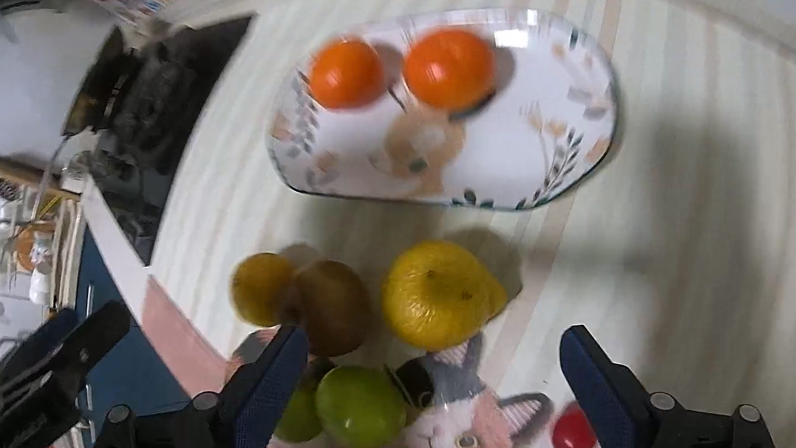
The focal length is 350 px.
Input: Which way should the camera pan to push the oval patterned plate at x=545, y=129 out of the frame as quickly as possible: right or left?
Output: left
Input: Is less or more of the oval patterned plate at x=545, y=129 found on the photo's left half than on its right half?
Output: less
